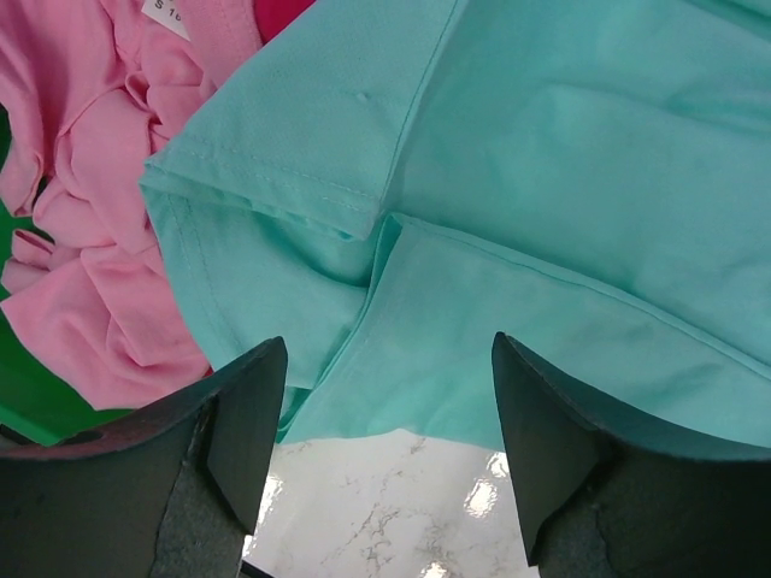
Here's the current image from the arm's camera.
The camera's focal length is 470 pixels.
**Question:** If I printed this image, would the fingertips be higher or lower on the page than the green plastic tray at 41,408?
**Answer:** The fingertips are higher in the image.

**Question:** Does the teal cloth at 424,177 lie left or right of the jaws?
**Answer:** Hmm, right.

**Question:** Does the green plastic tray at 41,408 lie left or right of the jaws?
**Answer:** Hmm, left.

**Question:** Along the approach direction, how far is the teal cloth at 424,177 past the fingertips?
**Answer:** Approx. 8.9 cm.

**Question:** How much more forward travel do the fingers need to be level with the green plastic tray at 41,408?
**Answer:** Approximately 4.2 cm.

